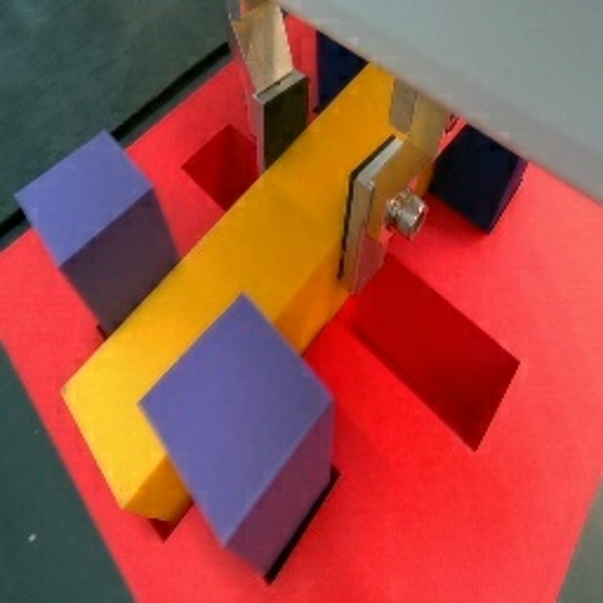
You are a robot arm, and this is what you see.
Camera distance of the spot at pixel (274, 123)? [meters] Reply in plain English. In this image, the depth of the spot at pixel (274, 123) is roughly 0.13 m.
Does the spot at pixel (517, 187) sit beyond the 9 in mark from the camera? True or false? false
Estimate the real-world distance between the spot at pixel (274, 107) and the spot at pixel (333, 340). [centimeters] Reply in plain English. The vector from the spot at pixel (274, 107) to the spot at pixel (333, 340) has a length of 7 cm.
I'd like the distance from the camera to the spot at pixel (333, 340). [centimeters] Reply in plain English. The distance between the lens and the spot at pixel (333, 340) is 14 cm.
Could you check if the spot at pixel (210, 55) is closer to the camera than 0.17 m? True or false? false
